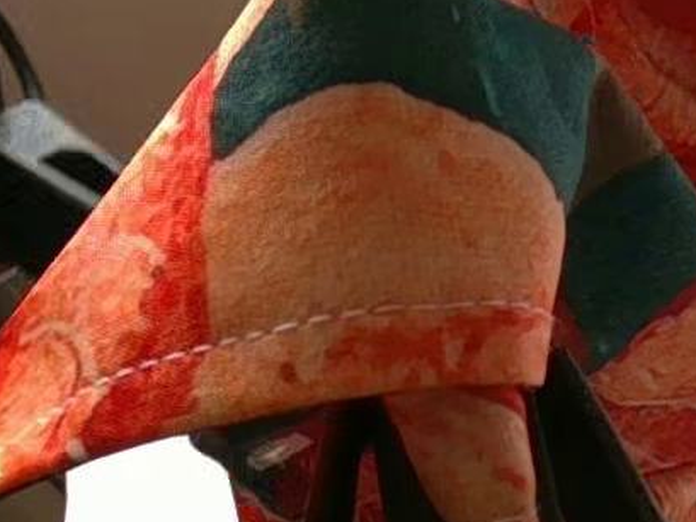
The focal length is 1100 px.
point (177, 480) distance to camera ... 2.3 feet
point (193, 12) distance from viewpoint ... 4.9 feet
point (109, 34) distance from lens ... 4.8 feet
point (51, 28) depth from viewpoint ... 4.7 feet
point (114, 92) depth ... 4.9 feet
